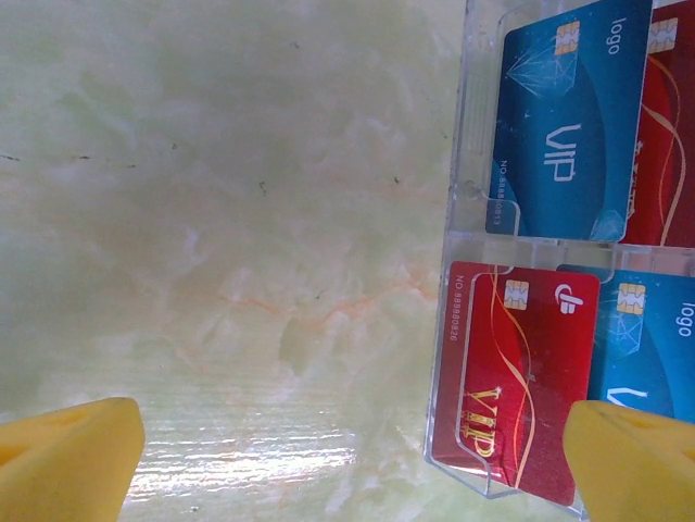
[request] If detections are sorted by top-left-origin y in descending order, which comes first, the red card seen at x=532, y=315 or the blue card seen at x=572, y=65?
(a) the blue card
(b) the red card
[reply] b
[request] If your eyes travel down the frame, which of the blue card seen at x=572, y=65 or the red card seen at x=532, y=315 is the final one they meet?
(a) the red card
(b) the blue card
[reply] a
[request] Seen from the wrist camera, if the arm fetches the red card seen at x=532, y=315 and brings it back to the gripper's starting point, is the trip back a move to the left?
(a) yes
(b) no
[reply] a
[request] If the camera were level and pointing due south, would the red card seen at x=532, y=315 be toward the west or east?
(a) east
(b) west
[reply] b
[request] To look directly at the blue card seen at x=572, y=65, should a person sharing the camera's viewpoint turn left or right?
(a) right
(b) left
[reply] a
